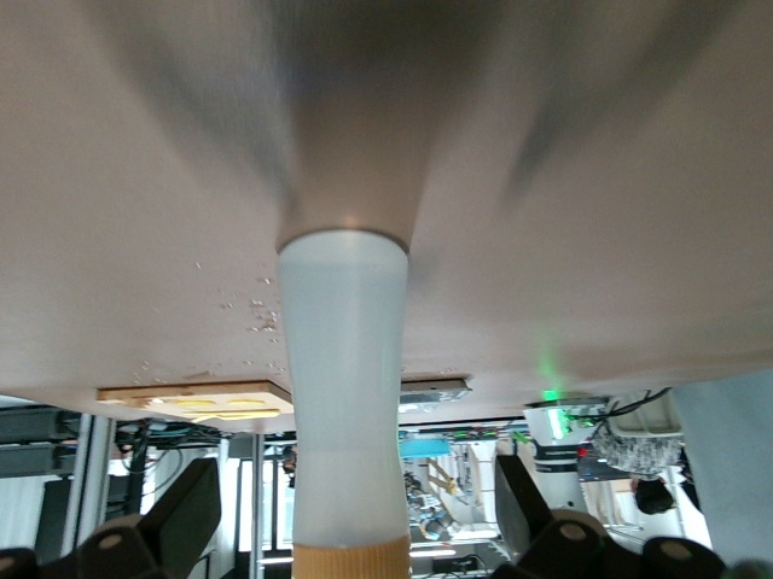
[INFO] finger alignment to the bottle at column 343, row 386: 0.9 cm to the left, then 1.2 cm up
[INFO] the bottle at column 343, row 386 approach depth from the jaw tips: 4.7 cm
